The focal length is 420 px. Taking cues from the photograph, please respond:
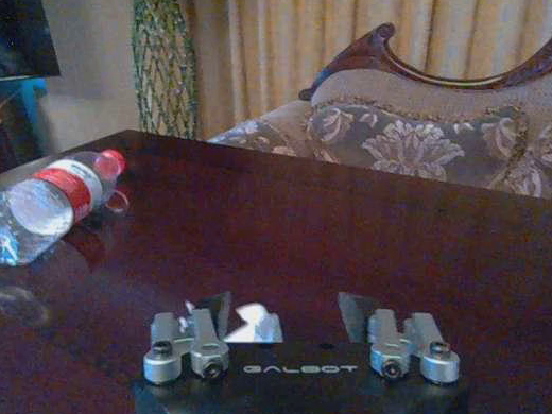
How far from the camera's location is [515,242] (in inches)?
14.47

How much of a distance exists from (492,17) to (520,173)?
3.080ft

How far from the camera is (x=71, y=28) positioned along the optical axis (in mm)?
2366

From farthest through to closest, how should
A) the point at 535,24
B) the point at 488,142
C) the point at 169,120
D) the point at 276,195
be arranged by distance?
the point at 169,120
the point at 535,24
the point at 488,142
the point at 276,195

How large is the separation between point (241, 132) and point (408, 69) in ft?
2.259

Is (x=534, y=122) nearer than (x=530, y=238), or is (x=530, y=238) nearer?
(x=530, y=238)

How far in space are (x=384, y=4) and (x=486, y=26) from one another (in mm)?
464

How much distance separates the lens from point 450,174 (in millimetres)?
1320

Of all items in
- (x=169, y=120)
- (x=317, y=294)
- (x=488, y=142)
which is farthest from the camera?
(x=169, y=120)

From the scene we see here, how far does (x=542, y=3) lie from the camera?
1.691 metres

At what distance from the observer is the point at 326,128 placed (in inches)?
58.25

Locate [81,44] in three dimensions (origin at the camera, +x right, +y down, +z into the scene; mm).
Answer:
(-1158, -970, 2430)

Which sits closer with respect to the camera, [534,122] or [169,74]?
[534,122]

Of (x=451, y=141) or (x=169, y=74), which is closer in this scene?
(x=451, y=141)

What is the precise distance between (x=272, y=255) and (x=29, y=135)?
7.790ft

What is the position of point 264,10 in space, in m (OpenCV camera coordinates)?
(-0.062, -1.081, 2.274)

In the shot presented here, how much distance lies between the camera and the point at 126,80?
108.65 inches

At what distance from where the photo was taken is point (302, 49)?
7.554ft

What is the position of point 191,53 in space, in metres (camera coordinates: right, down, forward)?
(-0.408, -0.742, 1.995)

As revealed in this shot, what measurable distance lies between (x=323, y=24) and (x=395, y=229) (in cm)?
204.5

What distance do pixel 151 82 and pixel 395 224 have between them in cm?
196.8

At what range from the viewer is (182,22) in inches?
75.05

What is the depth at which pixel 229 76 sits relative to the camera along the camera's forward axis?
256.3 centimetres
